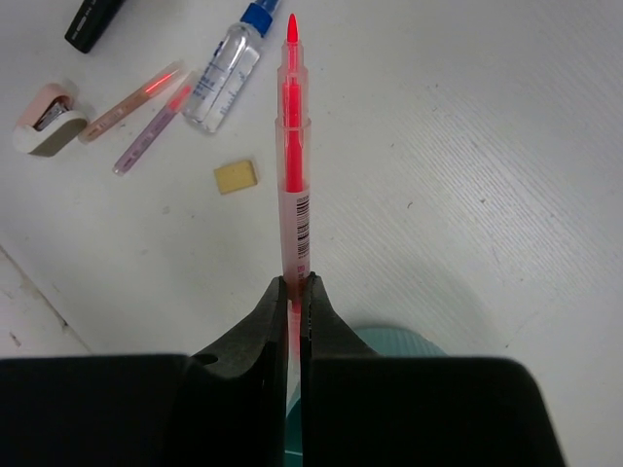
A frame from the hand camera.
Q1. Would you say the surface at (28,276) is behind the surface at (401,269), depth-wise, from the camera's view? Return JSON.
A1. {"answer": true}

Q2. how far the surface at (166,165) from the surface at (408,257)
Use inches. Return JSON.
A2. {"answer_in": 9.2}

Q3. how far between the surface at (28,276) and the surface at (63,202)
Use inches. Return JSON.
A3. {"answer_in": 3.4}

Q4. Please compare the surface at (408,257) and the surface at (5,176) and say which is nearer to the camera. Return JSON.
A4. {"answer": "surface at (408,257)"}

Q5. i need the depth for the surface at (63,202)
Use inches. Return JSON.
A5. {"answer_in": 14.7}

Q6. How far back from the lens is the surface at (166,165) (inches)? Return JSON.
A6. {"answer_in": 13.9}

